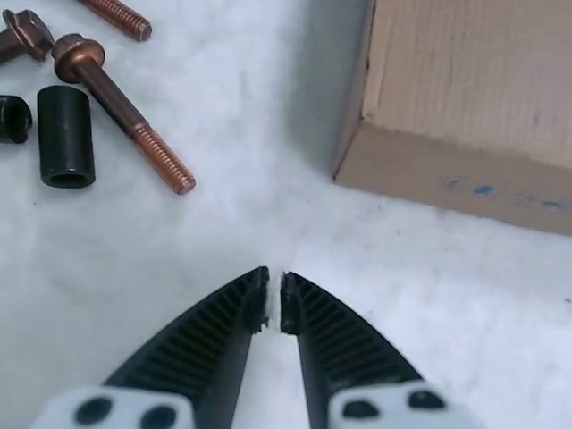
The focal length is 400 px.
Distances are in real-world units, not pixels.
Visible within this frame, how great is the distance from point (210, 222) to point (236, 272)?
0.022 m

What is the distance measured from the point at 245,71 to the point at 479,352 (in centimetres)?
14.7

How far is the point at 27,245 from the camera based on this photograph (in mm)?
152

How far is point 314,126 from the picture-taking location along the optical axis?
170 millimetres

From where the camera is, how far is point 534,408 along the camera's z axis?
0.498 ft

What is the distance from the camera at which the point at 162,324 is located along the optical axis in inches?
5.87

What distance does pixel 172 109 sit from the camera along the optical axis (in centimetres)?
16.6

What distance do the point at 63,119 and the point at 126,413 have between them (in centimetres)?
11.2

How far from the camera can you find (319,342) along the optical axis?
0.328 feet

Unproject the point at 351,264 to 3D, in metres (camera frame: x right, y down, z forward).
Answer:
(0.023, 0.019, 0.159)

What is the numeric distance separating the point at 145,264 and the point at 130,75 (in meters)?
0.079

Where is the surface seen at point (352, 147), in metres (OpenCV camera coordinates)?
(0.021, -0.024, 0.143)

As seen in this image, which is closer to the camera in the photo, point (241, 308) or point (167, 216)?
point (241, 308)

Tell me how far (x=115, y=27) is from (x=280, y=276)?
12.5cm

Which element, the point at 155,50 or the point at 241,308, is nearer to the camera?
the point at 241,308

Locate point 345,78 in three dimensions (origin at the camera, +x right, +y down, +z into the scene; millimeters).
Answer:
(22, -59, 175)

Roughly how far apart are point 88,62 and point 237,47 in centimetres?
5.9

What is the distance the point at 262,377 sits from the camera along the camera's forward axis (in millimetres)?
149

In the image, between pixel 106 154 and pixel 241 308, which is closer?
pixel 241 308

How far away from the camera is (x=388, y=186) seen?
0.161 metres

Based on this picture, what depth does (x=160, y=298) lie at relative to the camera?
15.1cm
